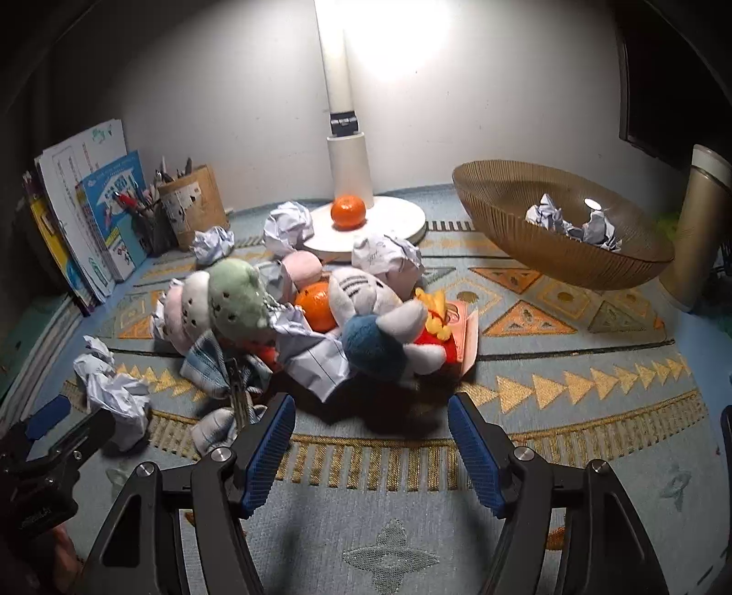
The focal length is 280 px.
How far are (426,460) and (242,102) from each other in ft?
1.599

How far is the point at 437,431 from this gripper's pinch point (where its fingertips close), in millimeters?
49

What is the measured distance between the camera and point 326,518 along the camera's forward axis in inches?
4.69

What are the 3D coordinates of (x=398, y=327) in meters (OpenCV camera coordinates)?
(0.012, 0.001, 0.119)

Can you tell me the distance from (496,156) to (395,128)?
0.152 m

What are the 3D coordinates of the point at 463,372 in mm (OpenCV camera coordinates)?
(57, 29, 164)

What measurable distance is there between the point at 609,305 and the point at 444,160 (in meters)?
0.290

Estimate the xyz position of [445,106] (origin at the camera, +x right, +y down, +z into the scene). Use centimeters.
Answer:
(10.3, -29.7, 28.9)

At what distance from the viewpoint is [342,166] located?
295 mm

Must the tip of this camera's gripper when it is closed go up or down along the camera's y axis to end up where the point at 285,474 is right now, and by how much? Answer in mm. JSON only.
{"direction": "down", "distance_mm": 48}

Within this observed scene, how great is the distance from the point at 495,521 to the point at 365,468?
7.6 cm

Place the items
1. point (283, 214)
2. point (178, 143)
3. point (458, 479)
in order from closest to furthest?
point (458, 479) → point (283, 214) → point (178, 143)

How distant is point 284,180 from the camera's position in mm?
386

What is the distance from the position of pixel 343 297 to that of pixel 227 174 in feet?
1.282

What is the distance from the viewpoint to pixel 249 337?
15.1 centimetres

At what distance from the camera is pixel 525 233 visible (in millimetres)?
180

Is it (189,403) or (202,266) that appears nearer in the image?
(189,403)

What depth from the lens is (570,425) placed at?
0.442ft

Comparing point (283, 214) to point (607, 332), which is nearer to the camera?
point (607, 332)

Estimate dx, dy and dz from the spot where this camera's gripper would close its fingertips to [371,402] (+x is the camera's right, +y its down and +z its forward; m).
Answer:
(0.000, 0.011, 0.040)

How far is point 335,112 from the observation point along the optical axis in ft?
0.837

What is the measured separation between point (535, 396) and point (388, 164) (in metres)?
0.354

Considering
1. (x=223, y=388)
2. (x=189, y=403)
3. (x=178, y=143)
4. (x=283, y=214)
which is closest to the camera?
(x=223, y=388)

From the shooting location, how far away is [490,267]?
256 millimetres

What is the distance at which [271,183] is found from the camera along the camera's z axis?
15.38 inches

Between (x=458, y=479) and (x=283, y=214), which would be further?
(x=283, y=214)

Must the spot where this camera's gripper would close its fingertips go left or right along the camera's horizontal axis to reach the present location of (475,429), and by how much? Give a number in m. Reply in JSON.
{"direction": "right", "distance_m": 0.035}
